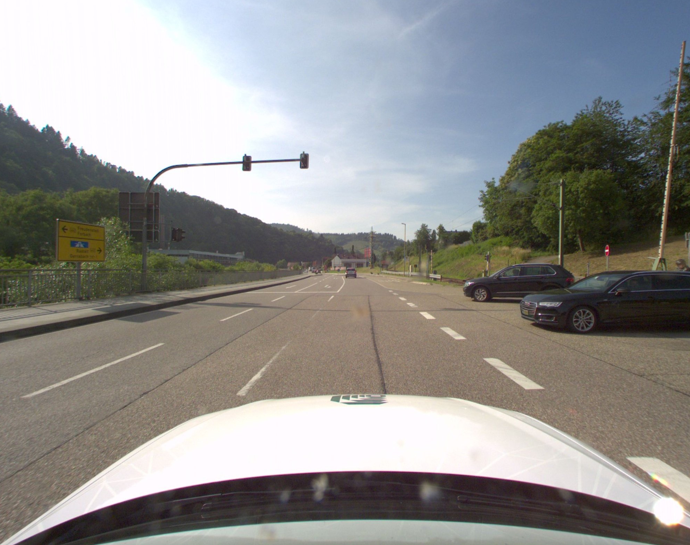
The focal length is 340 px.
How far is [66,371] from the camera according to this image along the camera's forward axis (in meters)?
5.29

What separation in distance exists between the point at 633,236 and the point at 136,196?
46675mm

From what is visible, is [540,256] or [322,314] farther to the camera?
[540,256]

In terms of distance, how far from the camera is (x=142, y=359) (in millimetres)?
5925

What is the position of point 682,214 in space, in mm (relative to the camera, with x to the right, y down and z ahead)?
(35521, -6009, 34400)

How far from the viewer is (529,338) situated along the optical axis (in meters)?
7.19

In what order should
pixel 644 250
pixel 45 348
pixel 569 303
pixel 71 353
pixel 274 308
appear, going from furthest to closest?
pixel 644 250 > pixel 274 308 > pixel 569 303 > pixel 45 348 > pixel 71 353

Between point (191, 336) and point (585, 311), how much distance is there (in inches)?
355

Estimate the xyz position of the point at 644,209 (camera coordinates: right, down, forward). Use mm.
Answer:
(31412, -6539, 34341)

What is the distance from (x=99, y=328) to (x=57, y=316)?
1939 mm

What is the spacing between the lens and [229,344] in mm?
6937

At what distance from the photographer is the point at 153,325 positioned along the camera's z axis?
9.34 meters

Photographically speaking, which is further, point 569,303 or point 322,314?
point 322,314

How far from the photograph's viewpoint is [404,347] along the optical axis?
652 centimetres

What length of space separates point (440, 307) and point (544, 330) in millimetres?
4983

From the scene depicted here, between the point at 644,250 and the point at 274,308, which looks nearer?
the point at 274,308

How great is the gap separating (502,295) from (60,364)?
14.2 m

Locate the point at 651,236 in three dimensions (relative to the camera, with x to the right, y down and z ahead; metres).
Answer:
(32.65, -3.73, 34.82)

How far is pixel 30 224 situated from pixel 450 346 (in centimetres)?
10626

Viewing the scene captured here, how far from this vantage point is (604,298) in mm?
7558

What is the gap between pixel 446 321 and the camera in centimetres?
952

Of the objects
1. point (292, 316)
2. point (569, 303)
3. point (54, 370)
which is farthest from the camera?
point (292, 316)

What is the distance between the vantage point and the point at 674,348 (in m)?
6.00
